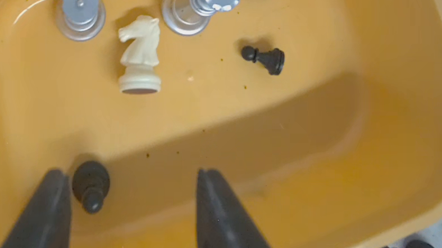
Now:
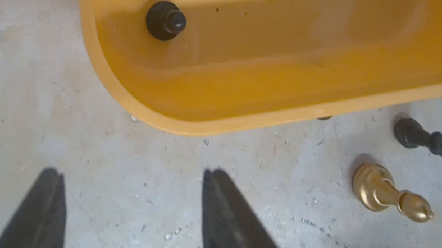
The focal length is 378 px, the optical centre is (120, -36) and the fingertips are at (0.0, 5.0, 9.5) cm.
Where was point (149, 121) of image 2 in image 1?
out of view
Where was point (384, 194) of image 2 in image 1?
out of view
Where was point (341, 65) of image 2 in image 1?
[283, 194]
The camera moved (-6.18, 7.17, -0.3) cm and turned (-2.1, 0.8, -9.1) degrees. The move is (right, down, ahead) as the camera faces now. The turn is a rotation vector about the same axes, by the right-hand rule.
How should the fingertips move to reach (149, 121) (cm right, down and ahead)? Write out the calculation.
Match in image 1: out of view, so can't triangulate
Depth by eye ≈ 15.1 cm
Right of the camera ≈ 1.2 cm
Down from the camera ≈ 5.9 cm
Offset = (right, down, depth) - fingertips = (1.2, 5.9, 15.1) - (0.0, 5.0, 9.5) = (1.2, 0.9, 5.6) cm
Between the fingers? no
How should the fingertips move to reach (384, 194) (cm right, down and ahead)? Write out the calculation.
Match in image 1: out of view, so can't triangulate
Depth by eye ≈ 21.6 cm
Right of the camera ≈ 15.1 cm
Down from the camera ≈ 12.3 cm
Offset = (right, down, depth) - fingertips = (15.1, 12.3, 21.6) - (0.0, 5.0, 9.5) = (15.1, 7.3, 12.1) cm
Between the fingers? no
